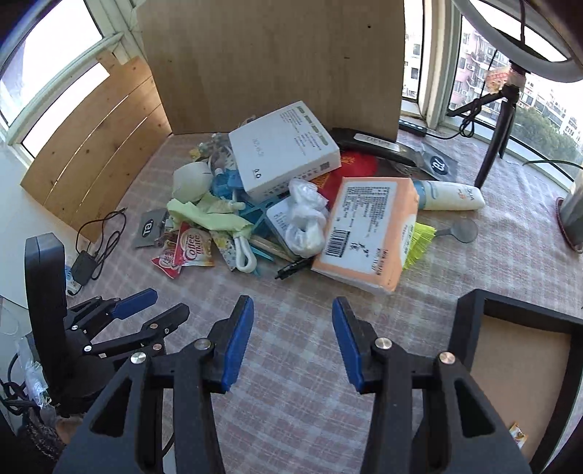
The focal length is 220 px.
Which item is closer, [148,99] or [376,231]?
[376,231]

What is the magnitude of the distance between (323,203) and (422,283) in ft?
0.482

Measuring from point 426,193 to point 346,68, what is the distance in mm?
203

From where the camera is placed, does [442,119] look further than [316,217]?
Yes

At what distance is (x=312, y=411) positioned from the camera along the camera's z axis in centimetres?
18.4

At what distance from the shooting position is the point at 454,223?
23.9 cm

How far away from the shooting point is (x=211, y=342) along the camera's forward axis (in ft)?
0.245

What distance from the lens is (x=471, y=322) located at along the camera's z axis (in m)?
0.152

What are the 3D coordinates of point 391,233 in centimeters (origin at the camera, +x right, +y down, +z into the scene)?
(8.6, -0.8, 18.0)

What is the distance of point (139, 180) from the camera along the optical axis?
442 millimetres

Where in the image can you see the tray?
(470, 321)

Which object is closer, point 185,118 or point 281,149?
point 281,149

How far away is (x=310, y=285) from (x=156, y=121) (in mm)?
579

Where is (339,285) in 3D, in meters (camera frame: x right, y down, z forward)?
(0.054, 0.048, 0.244)

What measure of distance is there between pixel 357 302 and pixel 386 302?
3.3 centimetres

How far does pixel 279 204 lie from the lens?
251 millimetres

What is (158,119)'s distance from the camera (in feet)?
1.506

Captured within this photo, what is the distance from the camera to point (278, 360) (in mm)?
218
